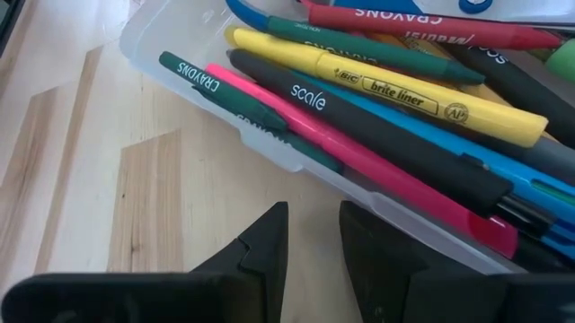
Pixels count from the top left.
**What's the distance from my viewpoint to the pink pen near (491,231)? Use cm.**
7.3 cm

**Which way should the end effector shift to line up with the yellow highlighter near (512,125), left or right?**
right

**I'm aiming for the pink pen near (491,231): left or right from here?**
right

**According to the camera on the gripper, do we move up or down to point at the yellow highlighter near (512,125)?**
up

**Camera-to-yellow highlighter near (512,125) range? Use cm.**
7.8 cm

